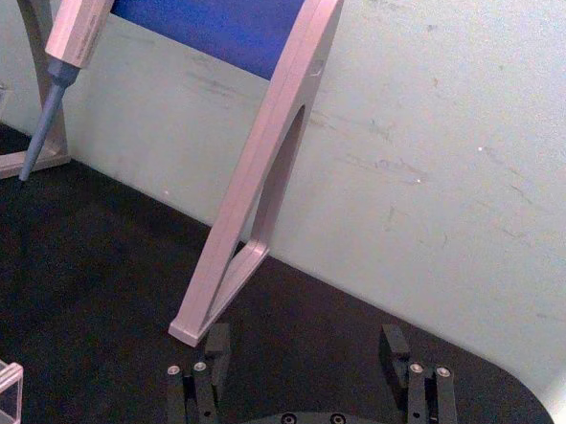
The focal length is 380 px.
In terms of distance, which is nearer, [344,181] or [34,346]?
[34,346]

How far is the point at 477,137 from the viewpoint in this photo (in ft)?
1.158

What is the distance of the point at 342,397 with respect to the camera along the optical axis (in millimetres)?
300

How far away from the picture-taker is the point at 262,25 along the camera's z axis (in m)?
0.256

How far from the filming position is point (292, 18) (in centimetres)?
25.1

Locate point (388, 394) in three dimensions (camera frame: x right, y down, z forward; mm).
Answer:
(91, 157, 319)

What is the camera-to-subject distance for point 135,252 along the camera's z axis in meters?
0.370

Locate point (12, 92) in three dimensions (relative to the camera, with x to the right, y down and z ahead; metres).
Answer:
(-0.352, -0.156, 0.493)

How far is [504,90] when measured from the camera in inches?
13.18

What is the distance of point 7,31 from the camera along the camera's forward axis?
466mm

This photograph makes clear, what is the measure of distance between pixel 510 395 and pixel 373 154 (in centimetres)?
28.2

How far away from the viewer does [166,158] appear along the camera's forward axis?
456 millimetres

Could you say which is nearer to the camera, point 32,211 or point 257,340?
point 257,340

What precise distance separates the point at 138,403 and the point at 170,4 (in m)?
0.274

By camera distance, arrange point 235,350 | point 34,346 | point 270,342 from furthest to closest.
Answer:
point 270,342, point 235,350, point 34,346

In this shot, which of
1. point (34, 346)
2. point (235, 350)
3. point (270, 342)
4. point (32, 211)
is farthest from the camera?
point (32, 211)

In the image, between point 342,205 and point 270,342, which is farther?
point 342,205

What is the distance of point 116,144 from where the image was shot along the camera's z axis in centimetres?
46.9

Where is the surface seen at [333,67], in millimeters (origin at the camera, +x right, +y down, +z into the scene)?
(50, -141, 369)

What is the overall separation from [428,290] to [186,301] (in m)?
0.266

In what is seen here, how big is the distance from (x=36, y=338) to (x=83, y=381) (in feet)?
0.158

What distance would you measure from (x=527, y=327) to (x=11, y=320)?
0.473 meters

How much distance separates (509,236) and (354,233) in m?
0.155
